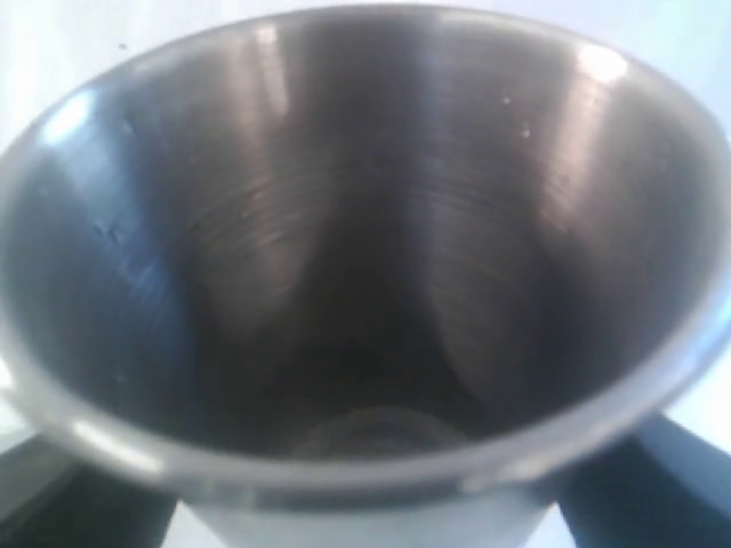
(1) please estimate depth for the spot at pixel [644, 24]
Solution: I'd say 387 mm.
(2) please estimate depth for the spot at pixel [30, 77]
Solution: I'd say 442 mm.
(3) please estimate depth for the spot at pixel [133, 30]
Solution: I'd say 427 mm.
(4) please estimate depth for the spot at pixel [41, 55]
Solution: I'd say 438 mm.
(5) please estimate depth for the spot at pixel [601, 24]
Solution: I'd say 393 mm.
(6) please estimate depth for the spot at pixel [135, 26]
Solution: I'd say 426 mm.
